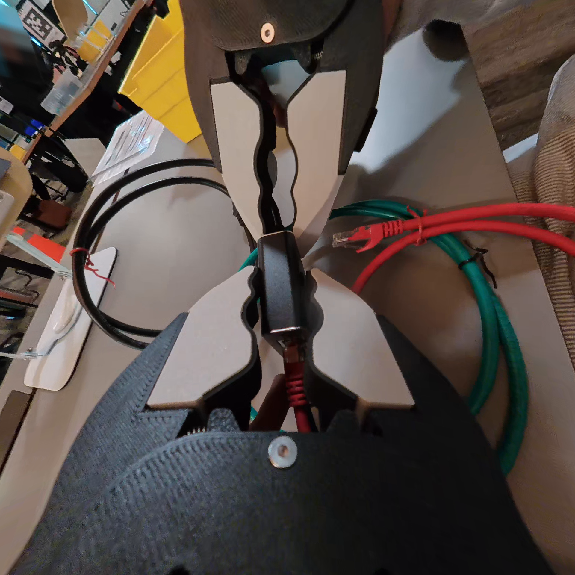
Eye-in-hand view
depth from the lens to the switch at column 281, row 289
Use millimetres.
115 millimetres

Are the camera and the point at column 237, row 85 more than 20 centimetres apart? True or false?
false

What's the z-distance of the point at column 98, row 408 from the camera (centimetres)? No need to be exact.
6 centimetres

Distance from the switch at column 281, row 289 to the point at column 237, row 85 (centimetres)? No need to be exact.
10 centimetres

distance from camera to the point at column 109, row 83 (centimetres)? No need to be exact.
187 centimetres

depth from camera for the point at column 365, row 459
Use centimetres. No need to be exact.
5 centimetres

